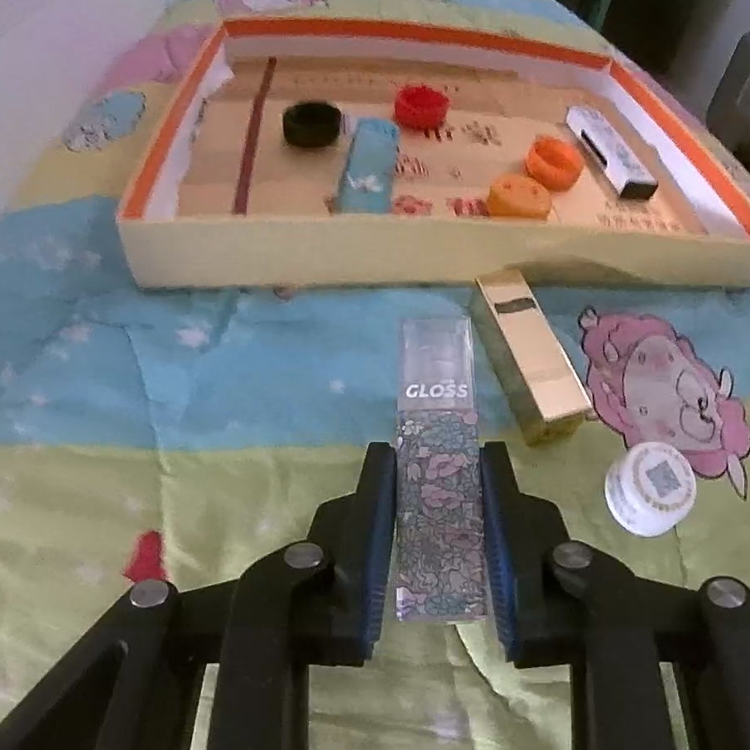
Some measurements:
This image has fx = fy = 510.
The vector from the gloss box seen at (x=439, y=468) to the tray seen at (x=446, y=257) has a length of 90 millimeters.
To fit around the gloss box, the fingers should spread 19 millimeters.
